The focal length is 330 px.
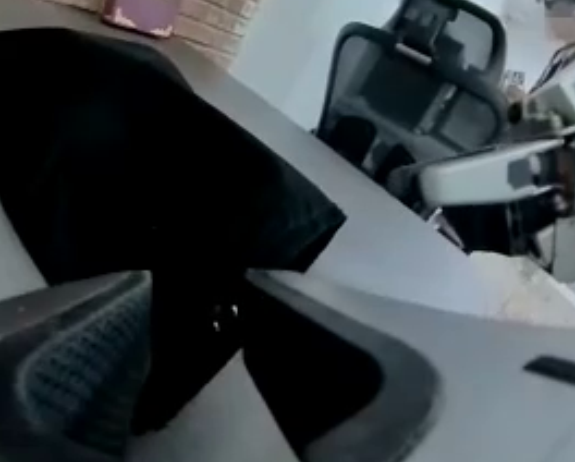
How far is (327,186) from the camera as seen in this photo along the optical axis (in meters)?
0.443

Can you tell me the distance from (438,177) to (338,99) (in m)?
0.815

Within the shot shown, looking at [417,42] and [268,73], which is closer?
[417,42]

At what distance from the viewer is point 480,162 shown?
0.214m

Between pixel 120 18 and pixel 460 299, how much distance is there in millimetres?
709

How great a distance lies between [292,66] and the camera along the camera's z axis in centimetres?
86.5

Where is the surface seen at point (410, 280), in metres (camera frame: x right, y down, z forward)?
(0.130, 0.055, 0.373)

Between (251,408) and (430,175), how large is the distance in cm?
17.4

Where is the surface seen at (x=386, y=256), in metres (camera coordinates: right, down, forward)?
(0.107, 0.030, 0.382)

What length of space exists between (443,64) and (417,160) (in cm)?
25.2

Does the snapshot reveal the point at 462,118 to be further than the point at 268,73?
No

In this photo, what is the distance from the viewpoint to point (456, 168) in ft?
0.714

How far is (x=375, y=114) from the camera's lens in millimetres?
883

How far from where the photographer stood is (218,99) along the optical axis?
1.577 feet

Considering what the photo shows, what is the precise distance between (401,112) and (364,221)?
0.525 m

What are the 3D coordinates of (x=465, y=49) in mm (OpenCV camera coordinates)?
(441, -383, 682)

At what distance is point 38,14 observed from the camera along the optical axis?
340mm

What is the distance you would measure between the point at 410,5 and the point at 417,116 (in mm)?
283

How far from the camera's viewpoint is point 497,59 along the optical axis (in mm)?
667

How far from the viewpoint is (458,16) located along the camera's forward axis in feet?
2.066
